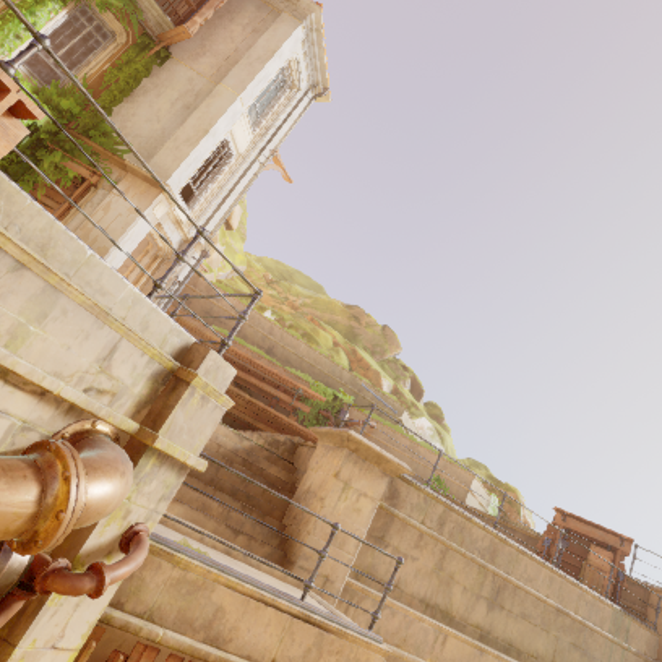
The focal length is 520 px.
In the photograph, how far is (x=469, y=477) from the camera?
19268mm

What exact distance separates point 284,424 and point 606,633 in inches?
385

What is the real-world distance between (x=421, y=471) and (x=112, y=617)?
14.5m

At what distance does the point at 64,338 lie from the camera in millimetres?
4514

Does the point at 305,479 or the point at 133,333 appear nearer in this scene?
the point at 133,333

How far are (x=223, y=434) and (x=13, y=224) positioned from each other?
7.75 meters

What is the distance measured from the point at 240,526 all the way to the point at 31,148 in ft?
35.5

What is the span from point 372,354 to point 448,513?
71.4 ft

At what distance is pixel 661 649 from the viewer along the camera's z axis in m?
13.7

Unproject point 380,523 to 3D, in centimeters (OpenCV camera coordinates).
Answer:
(103, 373, 1053)

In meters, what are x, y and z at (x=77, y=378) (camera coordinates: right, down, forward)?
(-2.10, 0.38, 4.70)

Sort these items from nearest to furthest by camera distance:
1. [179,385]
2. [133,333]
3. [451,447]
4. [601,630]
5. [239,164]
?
[133,333], [179,385], [601,630], [239,164], [451,447]

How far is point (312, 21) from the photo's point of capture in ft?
55.9

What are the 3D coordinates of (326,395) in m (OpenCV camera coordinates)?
(-0.04, 2.17, 18.62)

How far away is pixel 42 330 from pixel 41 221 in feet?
2.78

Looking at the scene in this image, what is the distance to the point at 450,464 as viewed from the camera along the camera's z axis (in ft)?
63.1

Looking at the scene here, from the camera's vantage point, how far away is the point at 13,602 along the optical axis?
14.7ft

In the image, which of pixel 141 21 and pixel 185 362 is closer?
pixel 185 362

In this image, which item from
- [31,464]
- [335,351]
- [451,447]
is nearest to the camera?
[31,464]

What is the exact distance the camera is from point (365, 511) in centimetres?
968

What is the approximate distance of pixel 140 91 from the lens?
15.1 metres

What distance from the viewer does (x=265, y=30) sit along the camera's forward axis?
16612mm

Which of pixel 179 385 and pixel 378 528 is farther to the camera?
pixel 378 528
